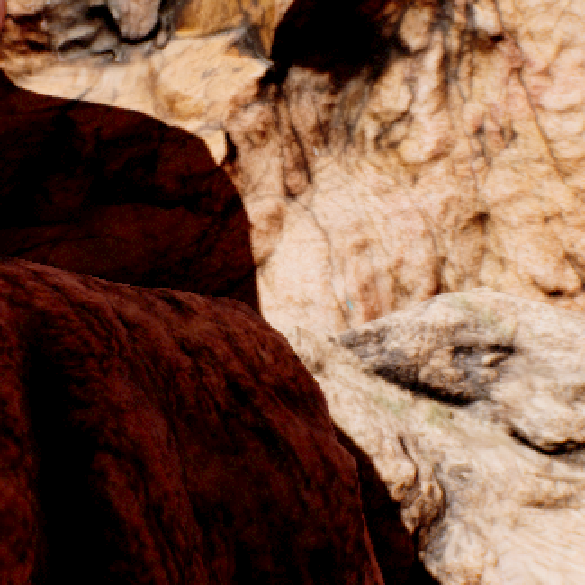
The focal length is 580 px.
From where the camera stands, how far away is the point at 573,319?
372 inches

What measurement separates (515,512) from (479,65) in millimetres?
9761

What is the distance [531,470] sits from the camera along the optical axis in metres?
8.78

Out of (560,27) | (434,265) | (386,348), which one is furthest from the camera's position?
(560,27)

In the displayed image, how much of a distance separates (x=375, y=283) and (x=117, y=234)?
4.96 m

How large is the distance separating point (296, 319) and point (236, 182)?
2.90m

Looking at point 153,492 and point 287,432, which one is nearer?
point 153,492

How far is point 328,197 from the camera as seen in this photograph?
1242 cm

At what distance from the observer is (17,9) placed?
41.8ft

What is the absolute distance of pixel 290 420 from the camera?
4993mm

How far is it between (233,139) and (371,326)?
4.72m

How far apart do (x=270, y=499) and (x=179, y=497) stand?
844mm

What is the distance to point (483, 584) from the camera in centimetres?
841

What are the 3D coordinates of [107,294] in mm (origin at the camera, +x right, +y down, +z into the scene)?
(-1835, 13, 5445)

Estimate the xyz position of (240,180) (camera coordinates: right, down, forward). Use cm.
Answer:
(-105, -216, 1089)

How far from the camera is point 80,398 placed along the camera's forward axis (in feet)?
12.3

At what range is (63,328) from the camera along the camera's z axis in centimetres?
419

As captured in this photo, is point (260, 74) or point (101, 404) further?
point (260, 74)

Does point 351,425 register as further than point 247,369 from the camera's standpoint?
Yes

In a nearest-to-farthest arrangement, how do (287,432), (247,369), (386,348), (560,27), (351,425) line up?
(287,432), (247,369), (351,425), (386,348), (560,27)

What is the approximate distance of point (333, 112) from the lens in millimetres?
13705

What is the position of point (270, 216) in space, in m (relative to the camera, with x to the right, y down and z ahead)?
(-0.46, -1.42, 10.68)

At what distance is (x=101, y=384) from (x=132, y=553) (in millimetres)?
1123
